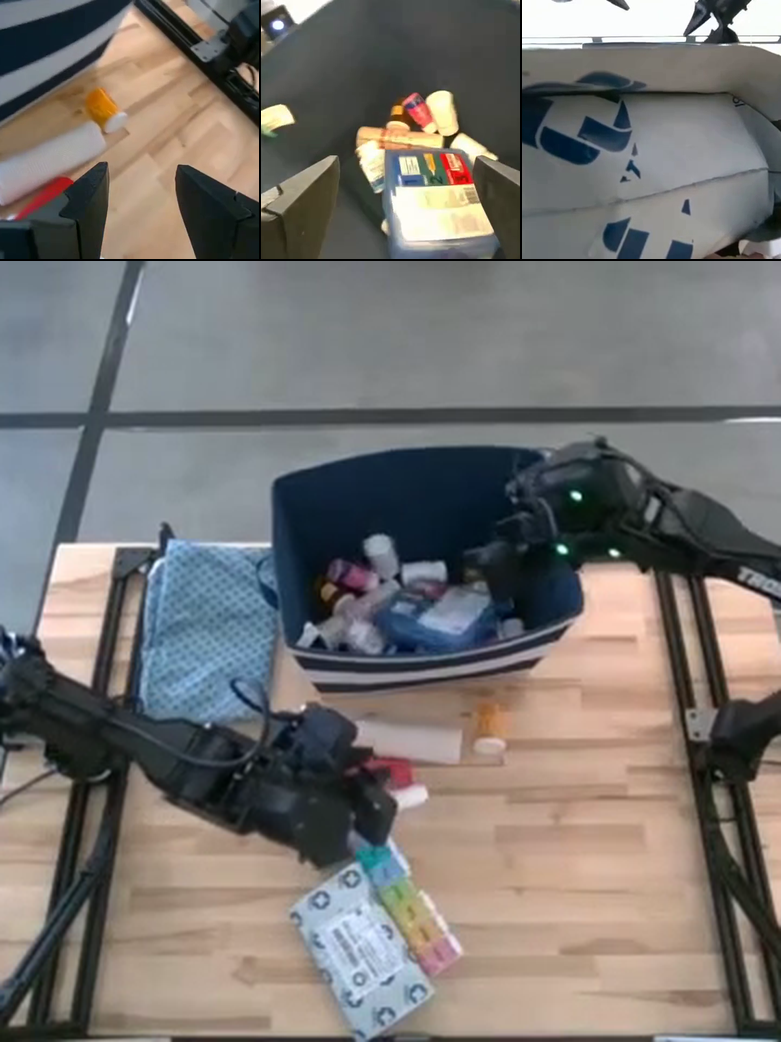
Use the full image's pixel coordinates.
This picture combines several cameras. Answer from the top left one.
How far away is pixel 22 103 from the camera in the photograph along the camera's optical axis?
0.34m

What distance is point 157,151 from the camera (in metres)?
0.42

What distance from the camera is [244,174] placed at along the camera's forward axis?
46.3 cm

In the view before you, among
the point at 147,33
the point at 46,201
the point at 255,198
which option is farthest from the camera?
the point at 147,33

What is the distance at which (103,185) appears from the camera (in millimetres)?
84

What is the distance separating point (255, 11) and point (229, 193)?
0.49 m

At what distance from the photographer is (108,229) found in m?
0.33

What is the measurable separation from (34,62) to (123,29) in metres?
0.35

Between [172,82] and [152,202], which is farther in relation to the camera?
[172,82]

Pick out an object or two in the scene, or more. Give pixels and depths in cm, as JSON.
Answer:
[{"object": "white tube", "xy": [44, 167], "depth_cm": 30.0}, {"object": "orange bottle", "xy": [101, 108], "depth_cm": 38.7}]

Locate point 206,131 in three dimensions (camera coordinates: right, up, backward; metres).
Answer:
(0.159, -0.004, -0.486)

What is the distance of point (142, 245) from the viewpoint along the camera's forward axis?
1.086 ft

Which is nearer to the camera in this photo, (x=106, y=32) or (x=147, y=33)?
(x=106, y=32)

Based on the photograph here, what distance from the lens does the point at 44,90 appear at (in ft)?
1.21

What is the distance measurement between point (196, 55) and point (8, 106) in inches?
17.47

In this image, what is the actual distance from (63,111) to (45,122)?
0.121 ft

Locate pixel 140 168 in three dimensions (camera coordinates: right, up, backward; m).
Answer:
(0.018, -0.064, -0.390)

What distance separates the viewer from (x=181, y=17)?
2.160ft
